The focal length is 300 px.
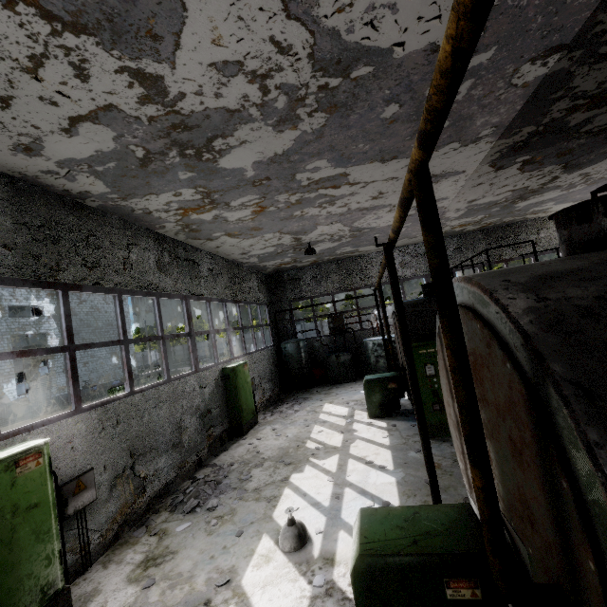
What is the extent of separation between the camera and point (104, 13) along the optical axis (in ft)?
9.90

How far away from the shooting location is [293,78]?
4.20 m

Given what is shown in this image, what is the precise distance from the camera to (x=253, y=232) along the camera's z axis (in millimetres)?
10391

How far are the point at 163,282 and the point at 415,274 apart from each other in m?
13.2

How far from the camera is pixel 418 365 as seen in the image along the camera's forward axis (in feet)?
26.7

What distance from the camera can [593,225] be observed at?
8.73 feet

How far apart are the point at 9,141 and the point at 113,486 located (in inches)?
245

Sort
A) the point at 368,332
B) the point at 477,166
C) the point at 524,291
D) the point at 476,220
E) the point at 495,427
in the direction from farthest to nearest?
the point at 368,332, the point at 476,220, the point at 477,166, the point at 495,427, the point at 524,291

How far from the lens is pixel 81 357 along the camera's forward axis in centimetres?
3109

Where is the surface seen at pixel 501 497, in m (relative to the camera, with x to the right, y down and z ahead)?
(1.78, 1.74, 2.72)

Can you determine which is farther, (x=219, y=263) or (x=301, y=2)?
(x=219, y=263)

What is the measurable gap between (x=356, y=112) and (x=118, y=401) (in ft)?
24.0

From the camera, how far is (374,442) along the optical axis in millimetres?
8383

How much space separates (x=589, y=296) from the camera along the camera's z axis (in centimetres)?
195

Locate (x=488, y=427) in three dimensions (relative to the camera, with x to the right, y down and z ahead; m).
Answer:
(1.65, 1.10, 2.70)

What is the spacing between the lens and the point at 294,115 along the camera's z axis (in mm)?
4938

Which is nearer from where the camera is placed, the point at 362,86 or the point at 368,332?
the point at 362,86

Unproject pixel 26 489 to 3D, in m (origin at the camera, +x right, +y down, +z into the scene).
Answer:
(-3.85, 2.58, 4.21)

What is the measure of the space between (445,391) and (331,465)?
4.43 metres

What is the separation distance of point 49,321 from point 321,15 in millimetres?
35343

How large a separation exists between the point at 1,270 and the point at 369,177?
298 inches

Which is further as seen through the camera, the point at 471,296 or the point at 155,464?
the point at 155,464

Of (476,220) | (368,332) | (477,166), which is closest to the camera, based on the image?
(477,166)
